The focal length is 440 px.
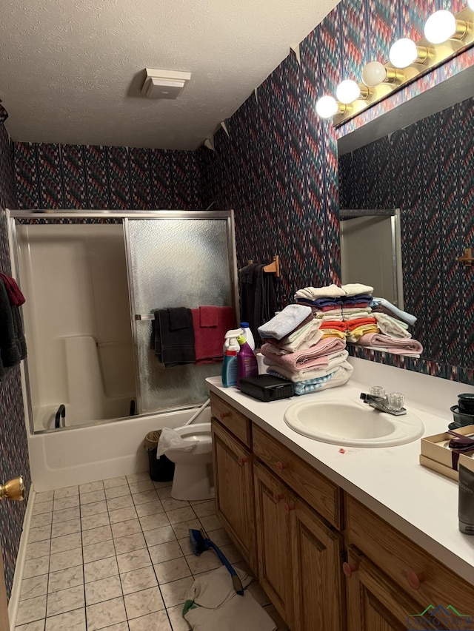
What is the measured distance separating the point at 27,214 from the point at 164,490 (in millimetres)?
1910

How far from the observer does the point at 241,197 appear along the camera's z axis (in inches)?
117

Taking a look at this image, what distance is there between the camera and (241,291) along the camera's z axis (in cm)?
290

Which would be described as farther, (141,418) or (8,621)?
(141,418)

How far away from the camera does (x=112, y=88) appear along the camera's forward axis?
2.51m

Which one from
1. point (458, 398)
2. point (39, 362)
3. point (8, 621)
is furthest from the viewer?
point (39, 362)

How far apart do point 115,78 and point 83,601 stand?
255 centimetres

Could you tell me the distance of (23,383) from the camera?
8.87ft

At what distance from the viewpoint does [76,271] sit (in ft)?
12.1

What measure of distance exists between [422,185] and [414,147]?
0.46ft

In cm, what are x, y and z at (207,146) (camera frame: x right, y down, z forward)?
(-24, -134, 346)

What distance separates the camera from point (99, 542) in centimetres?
223

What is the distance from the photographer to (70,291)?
3688 millimetres

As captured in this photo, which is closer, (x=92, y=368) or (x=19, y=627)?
(x=19, y=627)

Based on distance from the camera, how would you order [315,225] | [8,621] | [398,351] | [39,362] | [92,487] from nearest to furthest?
[8,621] < [398,351] < [315,225] < [92,487] < [39,362]

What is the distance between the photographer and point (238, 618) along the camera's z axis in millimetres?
1638

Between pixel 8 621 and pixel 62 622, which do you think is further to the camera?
pixel 62 622

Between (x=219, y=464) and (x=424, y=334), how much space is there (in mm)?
1132

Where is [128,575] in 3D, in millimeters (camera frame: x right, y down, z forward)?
(-487, 1166, 1964)

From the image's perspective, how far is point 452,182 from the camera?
4.49ft

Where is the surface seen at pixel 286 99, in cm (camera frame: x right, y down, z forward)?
(26, -115, 232)

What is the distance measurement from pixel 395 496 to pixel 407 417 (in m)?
0.49

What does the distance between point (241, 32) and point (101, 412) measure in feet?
9.60
